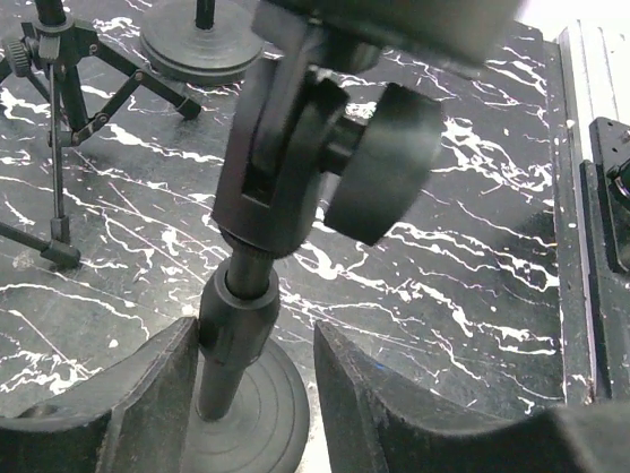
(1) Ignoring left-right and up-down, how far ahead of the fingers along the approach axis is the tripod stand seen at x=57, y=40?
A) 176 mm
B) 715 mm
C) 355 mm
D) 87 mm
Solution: A
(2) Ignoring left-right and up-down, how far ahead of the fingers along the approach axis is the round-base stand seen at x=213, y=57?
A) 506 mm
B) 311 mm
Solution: B
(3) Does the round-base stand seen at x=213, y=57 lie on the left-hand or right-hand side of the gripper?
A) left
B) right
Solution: A
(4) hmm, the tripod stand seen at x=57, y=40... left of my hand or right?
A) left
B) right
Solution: A
